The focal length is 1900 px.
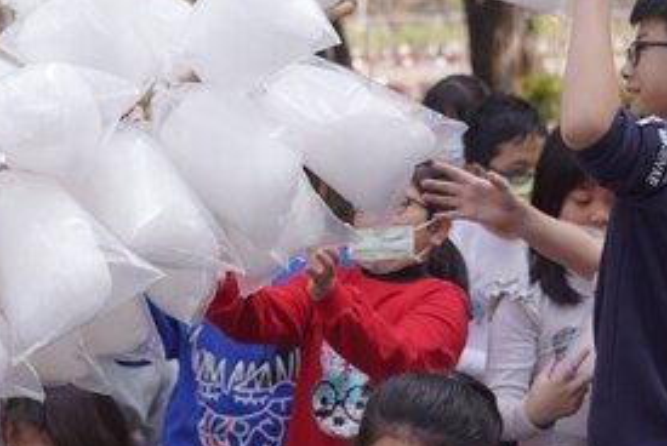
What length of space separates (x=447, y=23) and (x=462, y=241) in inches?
1786

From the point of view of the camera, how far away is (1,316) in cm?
245

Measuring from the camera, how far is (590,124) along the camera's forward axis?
2.86 m

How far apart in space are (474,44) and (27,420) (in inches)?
604

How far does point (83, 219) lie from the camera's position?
2.42 metres

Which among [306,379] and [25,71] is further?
[306,379]

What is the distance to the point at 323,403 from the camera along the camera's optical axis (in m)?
4.00

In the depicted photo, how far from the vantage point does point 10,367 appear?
94.1 inches

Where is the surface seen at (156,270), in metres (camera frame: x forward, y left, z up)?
(2.44, 0.23, -0.06)

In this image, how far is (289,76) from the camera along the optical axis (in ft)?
8.95

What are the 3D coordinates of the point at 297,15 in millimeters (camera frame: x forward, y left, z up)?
(2563, 49, 278)

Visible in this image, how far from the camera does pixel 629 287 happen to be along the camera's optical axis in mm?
3211

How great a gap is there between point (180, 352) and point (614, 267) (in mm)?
1432

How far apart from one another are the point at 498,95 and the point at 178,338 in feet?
4.30

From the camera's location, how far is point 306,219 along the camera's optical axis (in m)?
2.72

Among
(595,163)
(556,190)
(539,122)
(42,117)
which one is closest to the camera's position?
(42,117)

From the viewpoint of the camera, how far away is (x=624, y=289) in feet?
10.6

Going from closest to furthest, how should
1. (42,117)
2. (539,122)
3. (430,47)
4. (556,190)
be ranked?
1. (42,117)
2. (556,190)
3. (539,122)
4. (430,47)

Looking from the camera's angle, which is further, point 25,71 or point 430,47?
point 430,47

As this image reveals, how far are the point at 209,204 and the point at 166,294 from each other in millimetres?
138

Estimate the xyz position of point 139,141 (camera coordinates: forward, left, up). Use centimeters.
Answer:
(255, 26, 11)

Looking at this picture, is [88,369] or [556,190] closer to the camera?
[88,369]

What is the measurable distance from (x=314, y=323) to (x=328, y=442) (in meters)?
0.27
